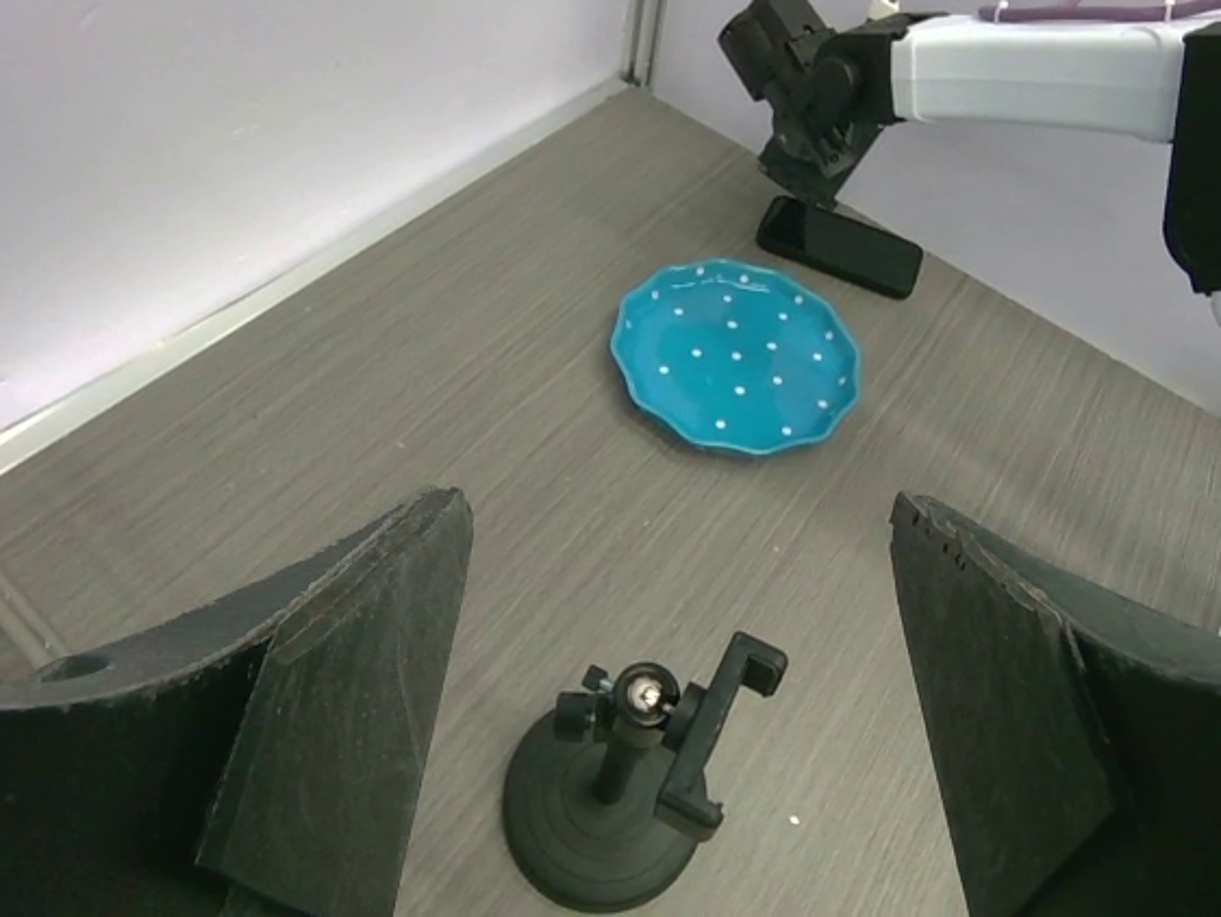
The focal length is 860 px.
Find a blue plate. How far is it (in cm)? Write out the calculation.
Pixel: (731, 353)
Endpoints: (616, 328), (859, 389)
Size in pixels = √((859 − 616)² + (389 − 328)²) = 251 px
Real size ≈ 19.7 cm
Distance = focal length × real size / size in pixels = 860 × 19.7 / 251 = 67.5 cm
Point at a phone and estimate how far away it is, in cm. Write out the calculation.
Pixel: (857, 253)
Endpoints: (765, 217), (917, 275)
Size in pixels = √((917 − 765)² + (275 − 217)²) = 163 px
Real size ≈ 14.9 cm
Distance = focal length × real size / size in pixels = 860 × 14.9 / 163 = 78.6 cm
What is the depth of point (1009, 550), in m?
0.110
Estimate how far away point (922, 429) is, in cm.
68.1
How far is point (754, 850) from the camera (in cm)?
46.9
